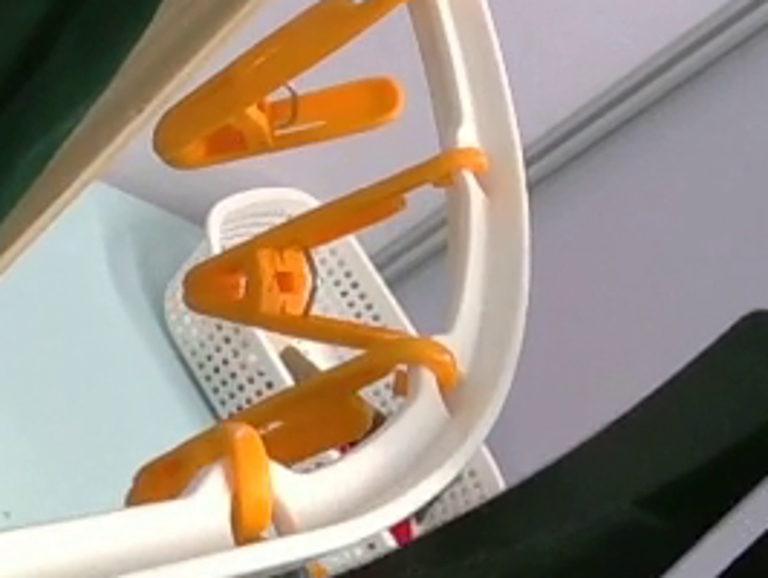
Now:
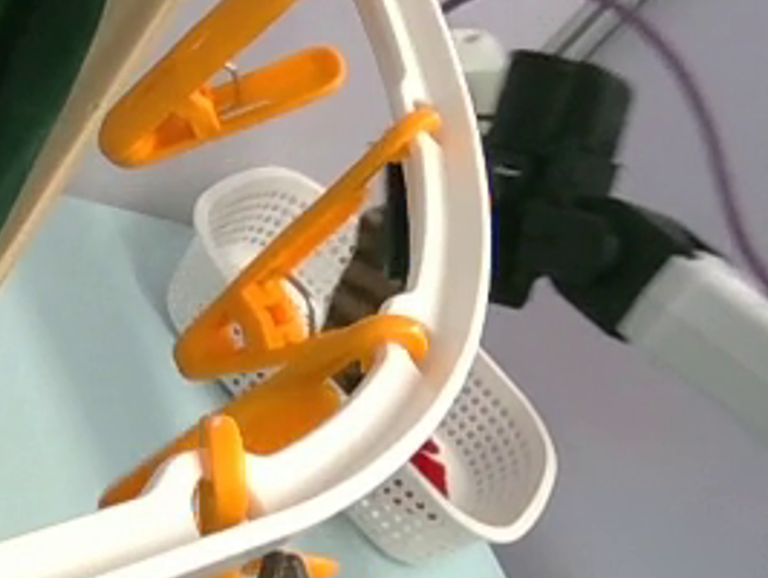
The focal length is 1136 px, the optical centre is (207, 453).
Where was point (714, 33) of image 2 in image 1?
[742, 125]
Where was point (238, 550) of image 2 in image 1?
moved
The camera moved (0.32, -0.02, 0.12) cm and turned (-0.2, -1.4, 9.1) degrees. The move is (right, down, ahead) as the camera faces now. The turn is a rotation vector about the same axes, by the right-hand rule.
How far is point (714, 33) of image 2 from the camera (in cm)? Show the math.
Same point in image 1: (742, 125)
Lens distortion: too large to triangulate
Depth by eye ≈ 88.4 cm
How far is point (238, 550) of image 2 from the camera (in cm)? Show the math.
Same point in image 1: it moved, so can't triangulate
Depth by eye ≈ 12.3 cm
